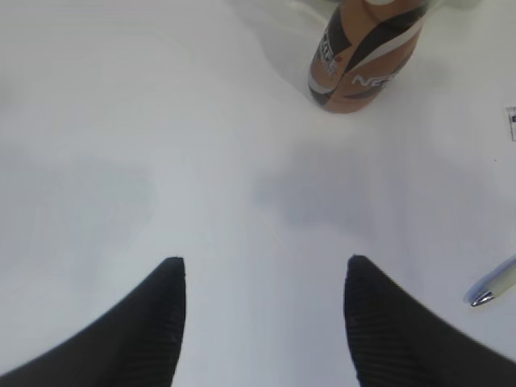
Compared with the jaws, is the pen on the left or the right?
right

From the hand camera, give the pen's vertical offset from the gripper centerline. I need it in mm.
110 down

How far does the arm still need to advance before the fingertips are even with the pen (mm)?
151

